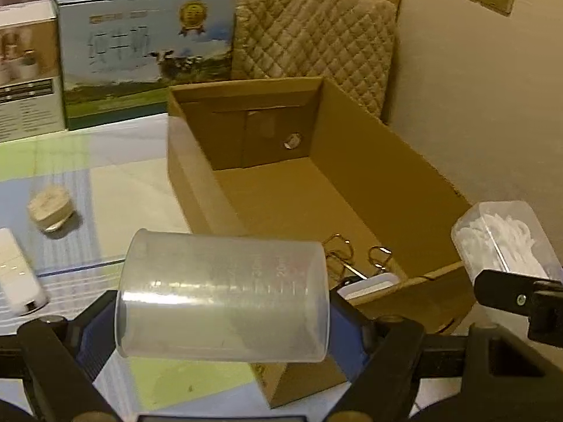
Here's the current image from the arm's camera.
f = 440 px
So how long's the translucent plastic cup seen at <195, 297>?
Approx. 2.6 inches

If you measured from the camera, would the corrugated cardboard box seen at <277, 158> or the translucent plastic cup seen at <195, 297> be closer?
The translucent plastic cup

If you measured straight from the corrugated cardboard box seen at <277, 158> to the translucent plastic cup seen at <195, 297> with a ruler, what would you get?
Approx. 18.9 inches

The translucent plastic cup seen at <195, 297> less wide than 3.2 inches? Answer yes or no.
Yes

